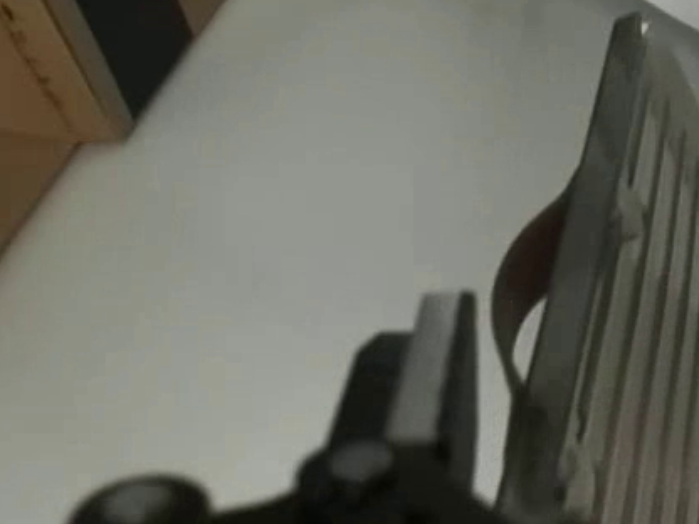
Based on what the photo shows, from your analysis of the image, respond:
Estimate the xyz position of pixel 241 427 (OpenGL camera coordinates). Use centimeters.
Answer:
(-7.5, -12.0, -93.1)

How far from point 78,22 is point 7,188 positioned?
16.6cm

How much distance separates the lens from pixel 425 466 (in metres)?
0.118

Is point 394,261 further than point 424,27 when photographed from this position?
No

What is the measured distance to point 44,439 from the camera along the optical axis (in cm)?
98.8

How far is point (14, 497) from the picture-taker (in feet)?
3.131

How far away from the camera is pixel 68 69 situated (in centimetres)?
120.3

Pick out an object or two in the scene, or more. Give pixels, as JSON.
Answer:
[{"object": "curved handle", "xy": [530, 271]}]

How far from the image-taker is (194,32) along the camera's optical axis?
4.413ft

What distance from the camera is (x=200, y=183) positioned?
1165mm

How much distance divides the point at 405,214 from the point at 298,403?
206 millimetres

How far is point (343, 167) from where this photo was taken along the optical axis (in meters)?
1.122

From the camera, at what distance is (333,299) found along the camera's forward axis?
99.8 centimetres

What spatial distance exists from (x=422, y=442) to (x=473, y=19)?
115.1 cm

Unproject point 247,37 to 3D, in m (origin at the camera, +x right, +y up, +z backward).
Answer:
(-0.103, 0.237, -1.332)

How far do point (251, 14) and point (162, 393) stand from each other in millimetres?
532

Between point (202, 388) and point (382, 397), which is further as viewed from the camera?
point (202, 388)
